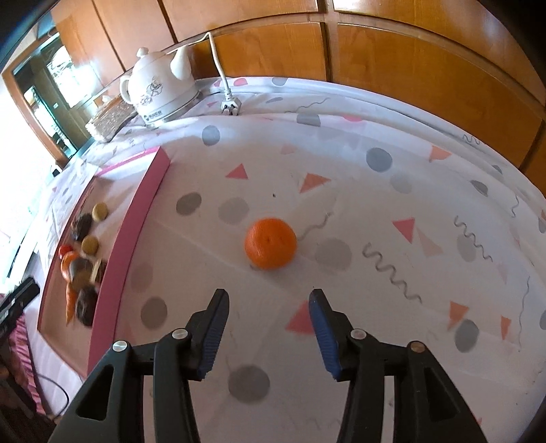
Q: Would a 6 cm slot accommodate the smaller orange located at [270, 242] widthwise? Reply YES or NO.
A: YES.
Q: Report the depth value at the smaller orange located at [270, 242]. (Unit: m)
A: 0.146
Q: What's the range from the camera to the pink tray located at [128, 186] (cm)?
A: 26.5
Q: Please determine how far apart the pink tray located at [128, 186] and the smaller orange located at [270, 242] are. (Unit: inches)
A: 10.2
